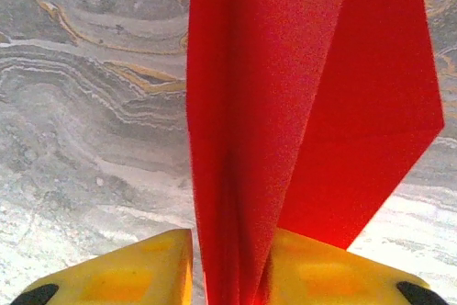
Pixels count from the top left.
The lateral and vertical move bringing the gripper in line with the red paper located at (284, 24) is 1.1 centimetres right and 5.8 centimetres up.
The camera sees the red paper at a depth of 6.5 centimetres.
